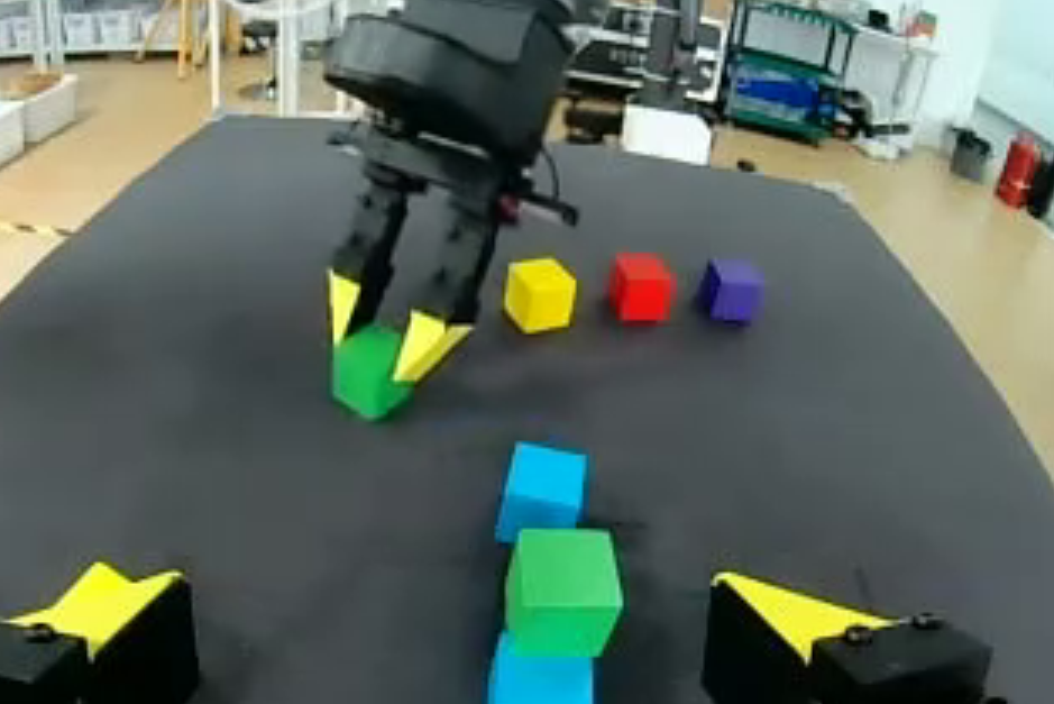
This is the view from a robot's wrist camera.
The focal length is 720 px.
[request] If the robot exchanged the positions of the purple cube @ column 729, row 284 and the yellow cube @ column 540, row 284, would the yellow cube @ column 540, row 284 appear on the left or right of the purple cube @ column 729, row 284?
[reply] right
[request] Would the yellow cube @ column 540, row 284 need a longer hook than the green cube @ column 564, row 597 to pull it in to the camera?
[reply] yes
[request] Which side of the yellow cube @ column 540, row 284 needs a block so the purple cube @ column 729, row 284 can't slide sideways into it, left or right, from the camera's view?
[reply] right
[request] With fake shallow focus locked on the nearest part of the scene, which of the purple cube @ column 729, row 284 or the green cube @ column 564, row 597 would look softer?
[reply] the purple cube
